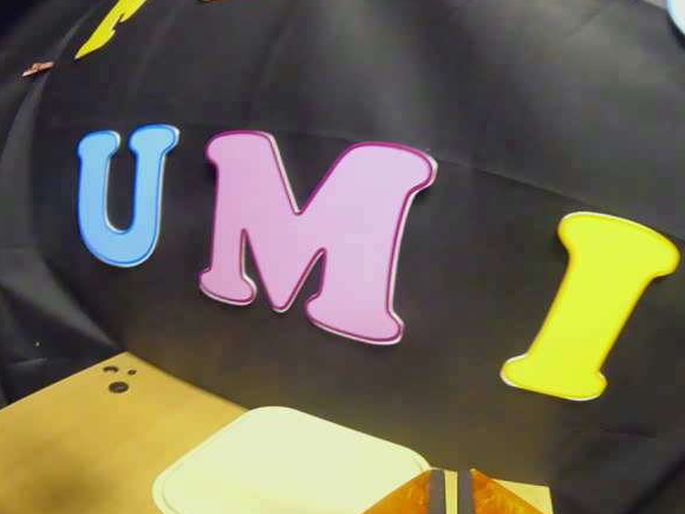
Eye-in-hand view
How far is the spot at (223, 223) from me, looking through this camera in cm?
59.4
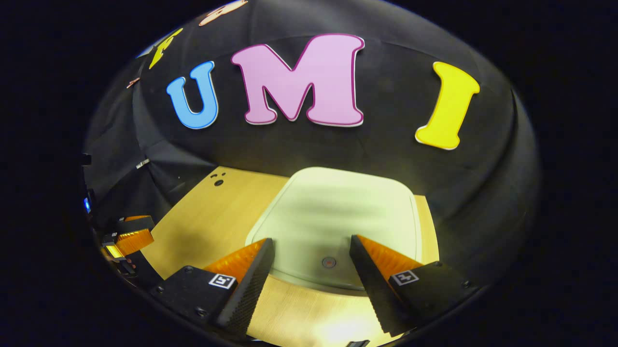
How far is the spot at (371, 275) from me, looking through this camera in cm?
8.5
